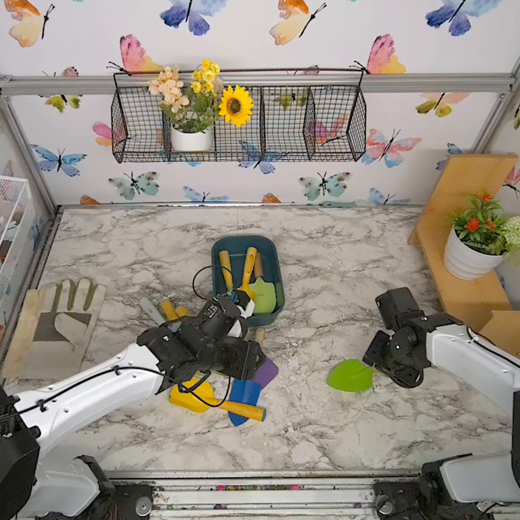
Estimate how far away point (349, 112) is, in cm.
98.8
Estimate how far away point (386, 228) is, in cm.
119.0
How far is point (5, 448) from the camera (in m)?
0.410
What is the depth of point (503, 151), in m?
1.033
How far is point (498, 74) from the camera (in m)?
0.950
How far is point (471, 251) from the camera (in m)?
0.889
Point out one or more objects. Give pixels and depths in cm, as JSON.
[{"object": "potted red flowers white pot", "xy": [481, 234], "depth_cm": 88.3}]
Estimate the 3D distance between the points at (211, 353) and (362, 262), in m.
0.601
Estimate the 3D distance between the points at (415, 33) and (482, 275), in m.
0.563
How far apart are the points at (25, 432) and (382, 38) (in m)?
0.962
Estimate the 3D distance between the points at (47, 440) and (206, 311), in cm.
27.0
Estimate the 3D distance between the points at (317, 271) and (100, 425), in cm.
62.2
